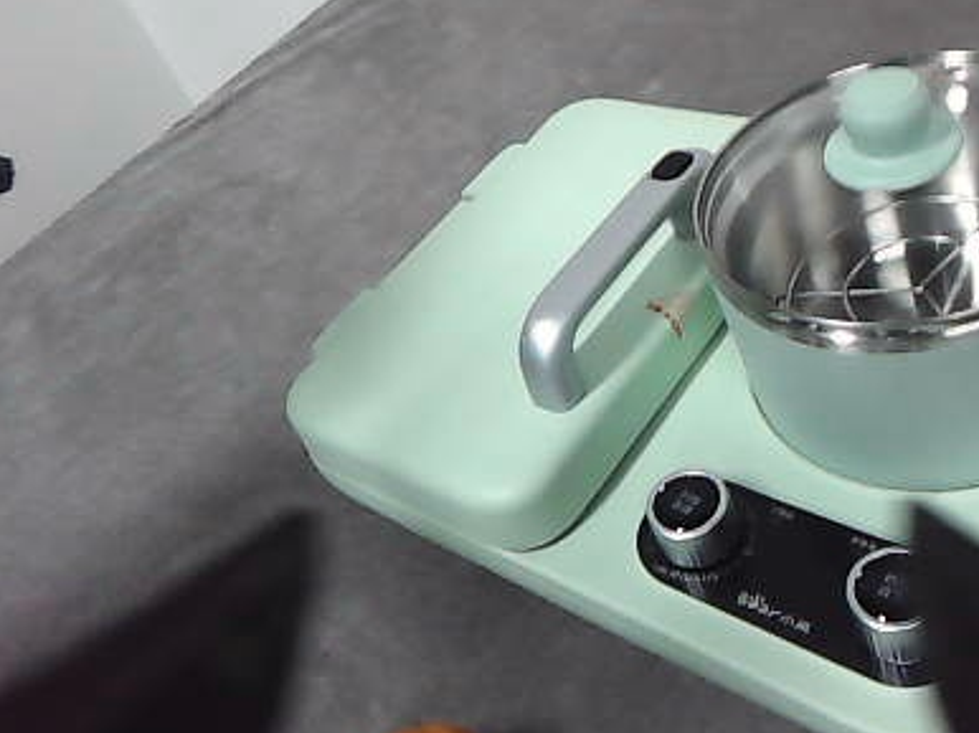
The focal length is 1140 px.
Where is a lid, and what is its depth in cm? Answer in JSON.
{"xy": [929, 196], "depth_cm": 42.3}
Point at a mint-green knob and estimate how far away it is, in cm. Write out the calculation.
Location: (896, 138)
Endpoints: (838, 129), (959, 129)
Size in the image = 959 − 838 = 121 px
True size ≈ 4.4 cm
Depth = focal length × true size ÷ size in the image = 1140 × 4.4 ÷ 121 = 41.5 cm
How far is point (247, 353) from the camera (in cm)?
72.2
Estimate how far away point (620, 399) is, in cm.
47.9
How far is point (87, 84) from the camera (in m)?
1.56
